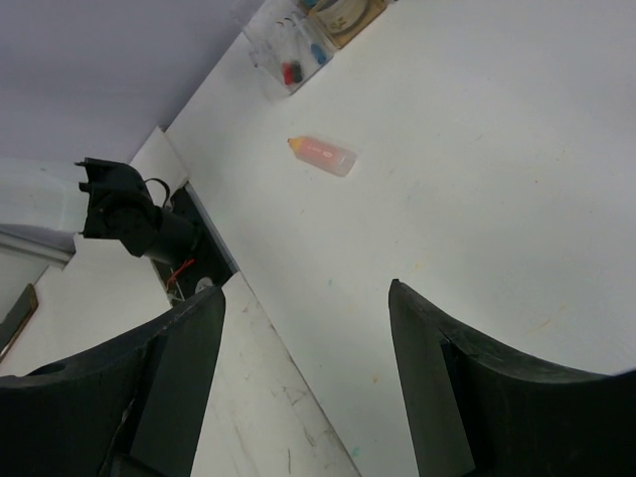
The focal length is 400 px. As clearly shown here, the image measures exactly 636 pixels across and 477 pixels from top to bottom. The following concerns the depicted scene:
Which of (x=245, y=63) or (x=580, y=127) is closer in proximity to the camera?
(x=580, y=127)

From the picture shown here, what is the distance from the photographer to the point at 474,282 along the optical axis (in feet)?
0.979

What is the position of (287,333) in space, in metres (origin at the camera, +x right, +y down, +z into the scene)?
(-0.030, 0.092, 0.384)

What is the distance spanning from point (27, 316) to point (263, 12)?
68.0 centimetres

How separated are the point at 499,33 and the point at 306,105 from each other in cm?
22.0

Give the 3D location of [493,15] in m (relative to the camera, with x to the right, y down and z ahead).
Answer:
(0.164, -0.209, 0.368)

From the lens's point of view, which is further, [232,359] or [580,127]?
[232,359]

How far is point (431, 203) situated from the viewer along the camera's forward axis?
34.1cm

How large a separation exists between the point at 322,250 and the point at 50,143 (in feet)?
1.705

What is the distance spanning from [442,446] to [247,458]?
330 millimetres

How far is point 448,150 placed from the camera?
34.9 cm

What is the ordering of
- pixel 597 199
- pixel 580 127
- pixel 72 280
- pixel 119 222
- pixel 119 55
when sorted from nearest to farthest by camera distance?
1. pixel 597 199
2. pixel 580 127
3. pixel 119 222
4. pixel 119 55
5. pixel 72 280

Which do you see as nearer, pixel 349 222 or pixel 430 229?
pixel 430 229

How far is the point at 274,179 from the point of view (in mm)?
472

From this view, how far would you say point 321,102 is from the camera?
0.469m

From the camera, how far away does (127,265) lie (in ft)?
1.984

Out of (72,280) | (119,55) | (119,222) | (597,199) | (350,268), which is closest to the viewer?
(597,199)

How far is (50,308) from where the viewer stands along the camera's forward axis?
0.711m

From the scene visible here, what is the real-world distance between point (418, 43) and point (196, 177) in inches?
13.45

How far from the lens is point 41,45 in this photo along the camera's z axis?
1.813 feet

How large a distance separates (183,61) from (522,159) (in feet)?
1.851

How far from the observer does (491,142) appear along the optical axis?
328 millimetres

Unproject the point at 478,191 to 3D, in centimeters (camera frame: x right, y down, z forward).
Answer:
(13.0, -3.8, 32.0)
